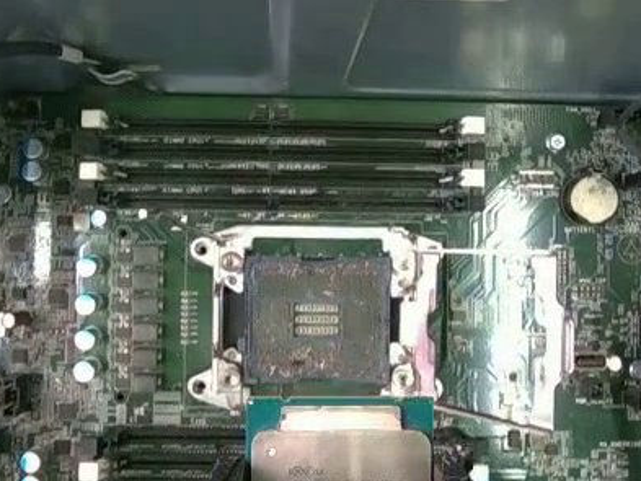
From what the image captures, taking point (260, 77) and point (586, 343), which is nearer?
point (260, 77)

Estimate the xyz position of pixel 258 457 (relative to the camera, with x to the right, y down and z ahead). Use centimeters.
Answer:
(-1.5, 5.1, 15.3)

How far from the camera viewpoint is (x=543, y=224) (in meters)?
0.273

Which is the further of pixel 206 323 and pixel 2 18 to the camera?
pixel 206 323

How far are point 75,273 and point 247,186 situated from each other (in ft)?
0.257

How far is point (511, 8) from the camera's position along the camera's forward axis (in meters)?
0.173

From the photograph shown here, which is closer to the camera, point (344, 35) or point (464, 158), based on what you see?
point (344, 35)

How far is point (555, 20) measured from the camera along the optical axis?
0.593ft

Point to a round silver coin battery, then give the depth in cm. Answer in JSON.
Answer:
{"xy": [589, 198], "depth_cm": 26.8}

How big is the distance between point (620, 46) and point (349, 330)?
141 mm

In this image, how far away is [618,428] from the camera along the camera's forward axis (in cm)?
27.3

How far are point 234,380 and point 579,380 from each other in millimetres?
143

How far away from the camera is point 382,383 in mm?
260

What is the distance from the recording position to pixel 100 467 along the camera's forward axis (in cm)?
24.4

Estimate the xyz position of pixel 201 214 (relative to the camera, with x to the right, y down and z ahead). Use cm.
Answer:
(-4.9, -1.1, 26.4)

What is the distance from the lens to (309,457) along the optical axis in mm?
153

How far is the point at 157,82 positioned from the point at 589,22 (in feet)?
0.515

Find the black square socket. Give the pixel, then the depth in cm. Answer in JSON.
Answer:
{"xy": [315, 318], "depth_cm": 26.4}

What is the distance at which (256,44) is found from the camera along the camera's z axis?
0.668ft
